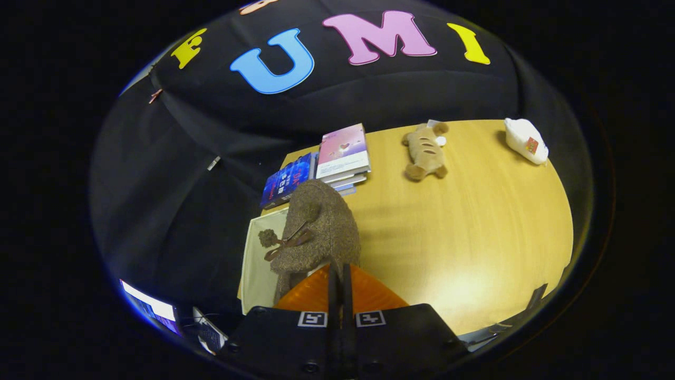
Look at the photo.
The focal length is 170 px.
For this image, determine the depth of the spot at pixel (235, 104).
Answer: Around 23.8 inches.
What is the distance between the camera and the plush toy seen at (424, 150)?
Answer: 16.9 inches, roughly.
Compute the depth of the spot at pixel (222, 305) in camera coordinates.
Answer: Approximately 24.0 inches.
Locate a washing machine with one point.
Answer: I can't tell, because I don't see any washing machine.
